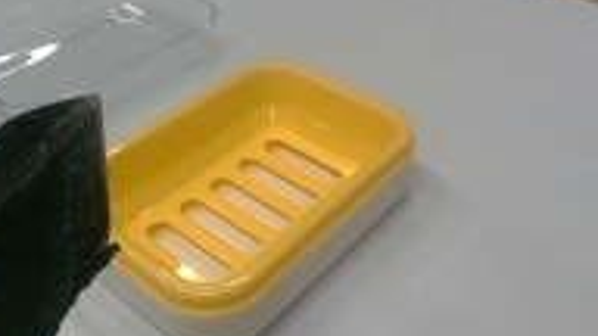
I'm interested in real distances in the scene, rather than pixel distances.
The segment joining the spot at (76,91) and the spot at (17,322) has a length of 31.7 centimetres.
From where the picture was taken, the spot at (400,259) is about 27.8 centimetres away.
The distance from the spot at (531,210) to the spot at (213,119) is 14.6 centimetres.
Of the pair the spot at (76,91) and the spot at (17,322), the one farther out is the spot at (76,91).
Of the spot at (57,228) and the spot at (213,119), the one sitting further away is the spot at (213,119).
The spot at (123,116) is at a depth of 35.0 centimetres.
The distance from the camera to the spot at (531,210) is 29.8 centimetres.
